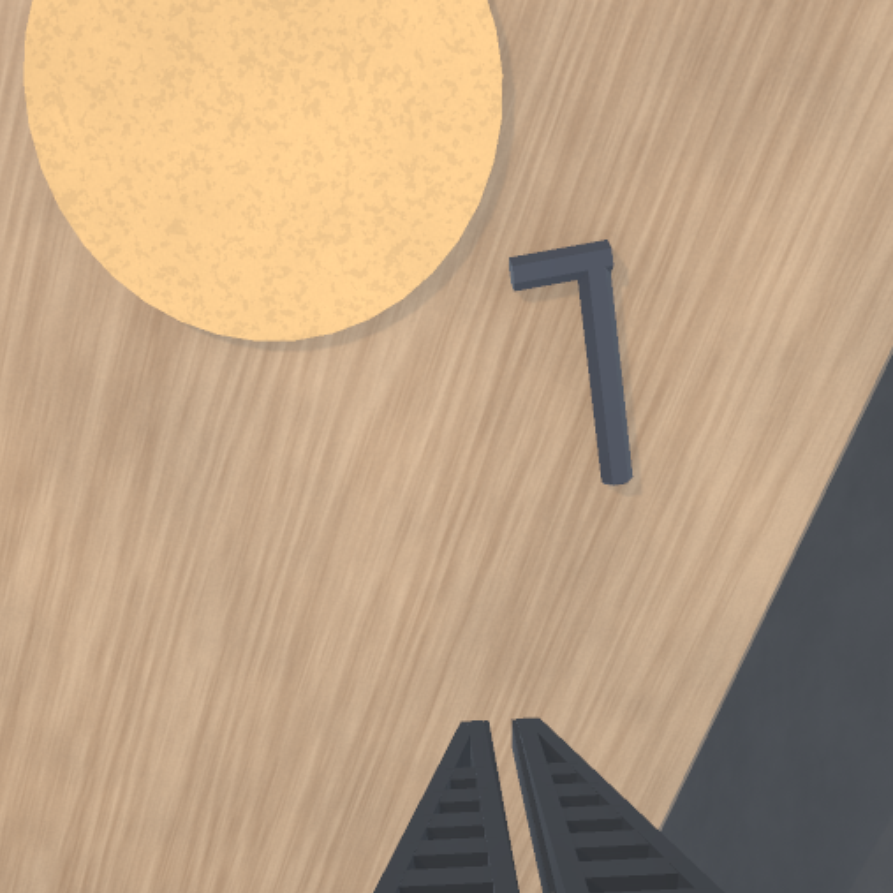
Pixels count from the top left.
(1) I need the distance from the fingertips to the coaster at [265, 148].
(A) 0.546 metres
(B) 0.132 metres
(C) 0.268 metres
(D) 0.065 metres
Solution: (B) 0.132 metres
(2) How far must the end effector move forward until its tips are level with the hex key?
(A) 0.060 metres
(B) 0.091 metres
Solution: (B) 0.091 metres
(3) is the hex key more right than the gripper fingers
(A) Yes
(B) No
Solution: (A) Yes
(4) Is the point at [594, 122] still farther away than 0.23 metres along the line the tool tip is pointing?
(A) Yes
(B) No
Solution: (B) No
